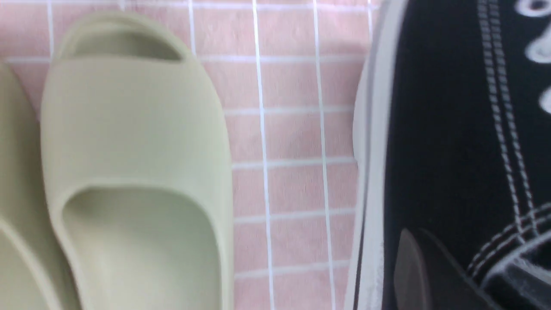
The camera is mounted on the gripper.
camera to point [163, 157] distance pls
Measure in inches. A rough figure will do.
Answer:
8 inches
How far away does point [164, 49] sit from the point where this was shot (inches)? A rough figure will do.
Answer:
11 inches
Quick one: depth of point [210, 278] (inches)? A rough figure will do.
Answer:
10 inches
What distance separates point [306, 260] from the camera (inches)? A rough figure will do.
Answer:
12 inches
